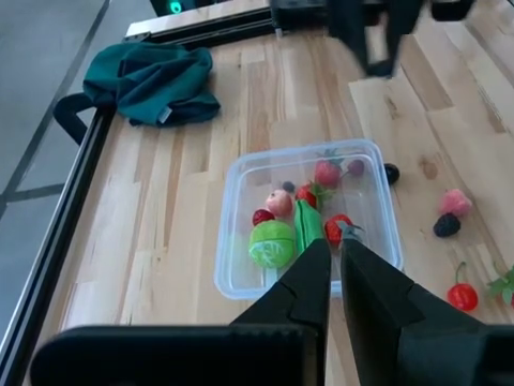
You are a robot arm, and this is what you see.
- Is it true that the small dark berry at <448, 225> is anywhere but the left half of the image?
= yes
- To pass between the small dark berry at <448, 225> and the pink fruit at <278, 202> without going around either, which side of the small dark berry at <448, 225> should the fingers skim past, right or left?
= left
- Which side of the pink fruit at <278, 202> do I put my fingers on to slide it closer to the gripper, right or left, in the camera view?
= left
